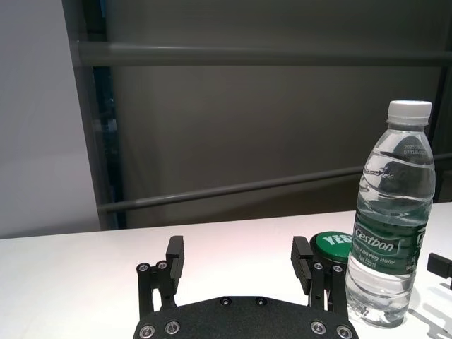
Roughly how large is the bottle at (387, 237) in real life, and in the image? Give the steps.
Real size ≈ 22.3 cm
Edge pixels: (371, 323), (413, 101)
Apparent size = √((413 - 371)² + (323 - 101)²) = 226 px
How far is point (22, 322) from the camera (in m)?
0.317
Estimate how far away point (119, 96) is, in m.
0.710
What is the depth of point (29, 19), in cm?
43.6
